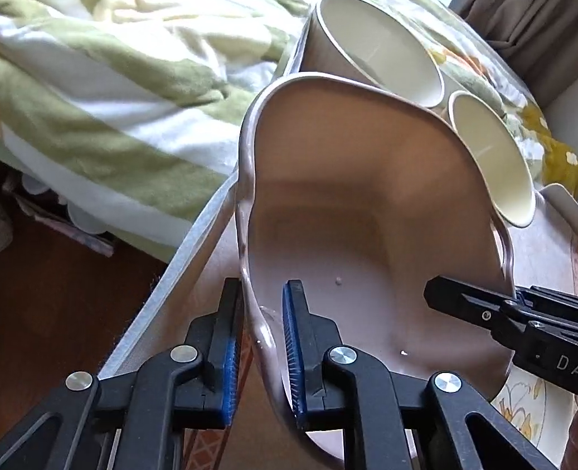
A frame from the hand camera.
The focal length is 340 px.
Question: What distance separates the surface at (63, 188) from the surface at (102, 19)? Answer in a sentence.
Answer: I get 24.9 centimeters.

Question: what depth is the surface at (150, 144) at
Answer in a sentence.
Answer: It's 38.5 centimeters away.

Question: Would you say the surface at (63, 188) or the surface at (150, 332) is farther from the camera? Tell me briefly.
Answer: Farther: the surface at (63, 188)

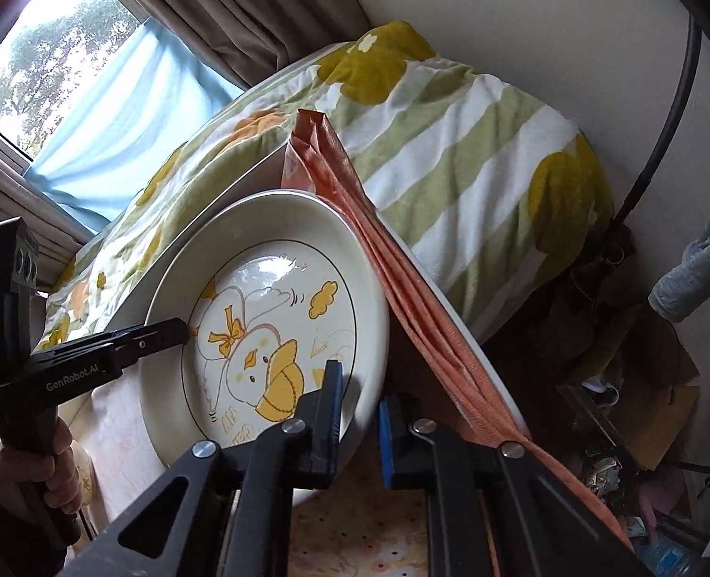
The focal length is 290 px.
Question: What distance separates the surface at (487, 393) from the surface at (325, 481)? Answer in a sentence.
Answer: I get 5.1 centimeters.

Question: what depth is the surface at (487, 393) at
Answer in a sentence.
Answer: It's 7.3 centimeters away.

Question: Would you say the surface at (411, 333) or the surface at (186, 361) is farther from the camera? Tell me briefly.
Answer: Farther: the surface at (186, 361)

